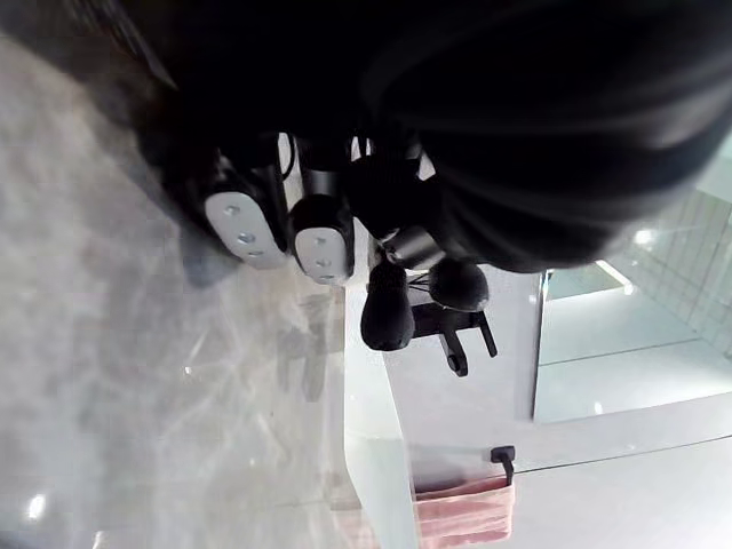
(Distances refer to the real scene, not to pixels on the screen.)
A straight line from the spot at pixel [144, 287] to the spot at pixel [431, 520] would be 119.4 centimetres long.
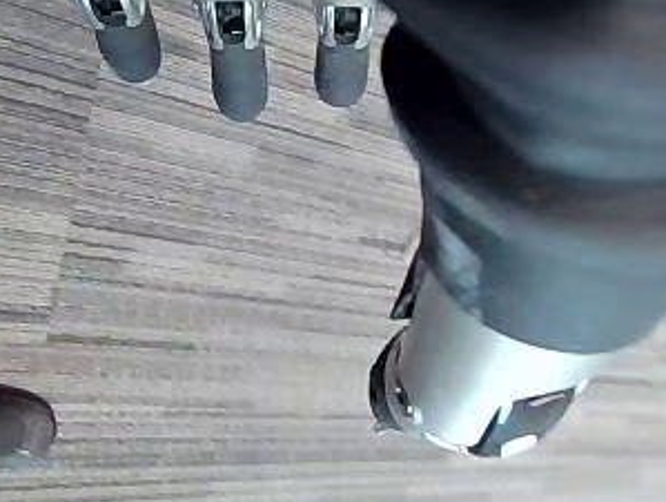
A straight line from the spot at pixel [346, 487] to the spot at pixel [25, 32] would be 56.4 centimetres long.
